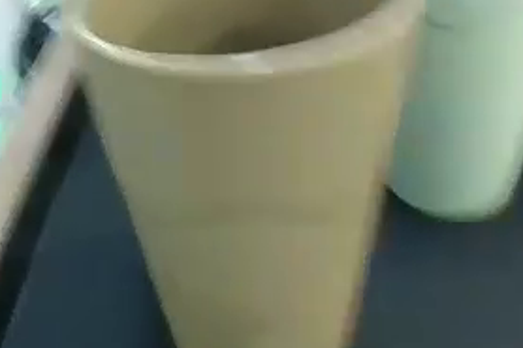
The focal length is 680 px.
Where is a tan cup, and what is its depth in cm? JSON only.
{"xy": [268, 158], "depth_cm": 14.7}
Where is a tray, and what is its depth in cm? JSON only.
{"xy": [480, 313], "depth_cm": 26.3}
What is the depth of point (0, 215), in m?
0.342
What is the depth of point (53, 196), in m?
0.350
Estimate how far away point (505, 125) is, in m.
0.260
